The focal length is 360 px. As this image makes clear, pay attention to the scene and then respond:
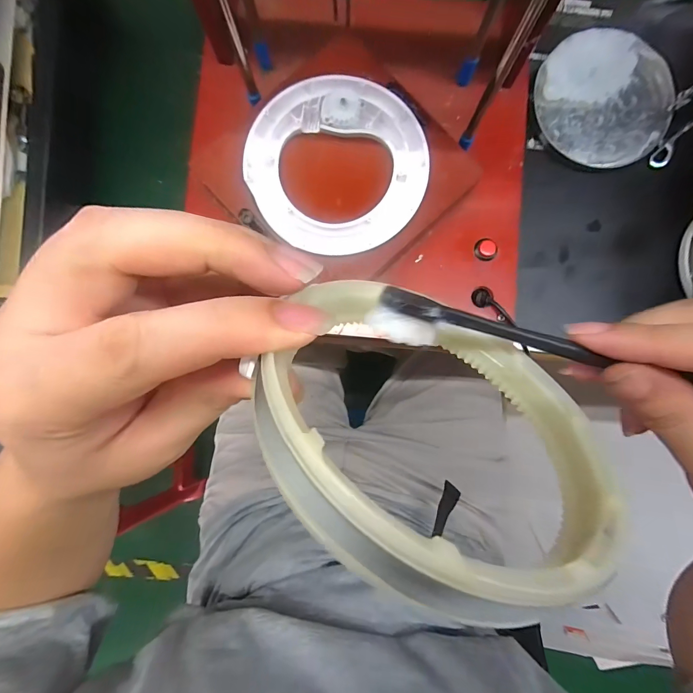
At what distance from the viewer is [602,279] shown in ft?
1.119

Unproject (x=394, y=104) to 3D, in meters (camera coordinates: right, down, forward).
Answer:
(0.036, -0.182, 0.271)

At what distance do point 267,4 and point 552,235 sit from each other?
32.4cm

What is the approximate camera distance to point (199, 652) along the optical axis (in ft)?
0.795

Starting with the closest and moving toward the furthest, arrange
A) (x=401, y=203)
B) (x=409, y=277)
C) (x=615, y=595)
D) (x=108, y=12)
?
1. (x=401, y=203)
2. (x=409, y=277)
3. (x=108, y=12)
4. (x=615, y=595)

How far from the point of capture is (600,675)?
1.770 ft

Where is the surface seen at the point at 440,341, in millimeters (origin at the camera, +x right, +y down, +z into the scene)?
(46, -3, 177)

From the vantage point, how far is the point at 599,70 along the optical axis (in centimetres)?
34.5

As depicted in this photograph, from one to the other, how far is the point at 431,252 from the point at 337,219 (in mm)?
85

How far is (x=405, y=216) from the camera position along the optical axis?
0.266 m

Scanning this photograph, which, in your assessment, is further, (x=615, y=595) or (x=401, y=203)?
(x=615, y=595)

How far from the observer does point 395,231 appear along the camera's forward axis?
0.266 metres

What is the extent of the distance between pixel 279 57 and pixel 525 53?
195 millimetres

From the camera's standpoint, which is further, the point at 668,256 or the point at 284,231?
the point at 668,256

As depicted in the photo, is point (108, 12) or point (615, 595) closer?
point (108, 12)

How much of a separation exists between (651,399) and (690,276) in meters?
0.274

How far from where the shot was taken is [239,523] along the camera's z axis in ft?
1.453

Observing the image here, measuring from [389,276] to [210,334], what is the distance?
0.718 ft

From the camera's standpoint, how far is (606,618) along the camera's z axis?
23.61 inches

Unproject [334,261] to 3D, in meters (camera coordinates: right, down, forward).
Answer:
(-0.009, -0.064, 0.268)

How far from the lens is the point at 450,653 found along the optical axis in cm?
26.5

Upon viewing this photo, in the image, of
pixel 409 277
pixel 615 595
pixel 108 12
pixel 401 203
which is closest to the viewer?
pixel 401 203

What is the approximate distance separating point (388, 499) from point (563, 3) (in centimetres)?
55.8
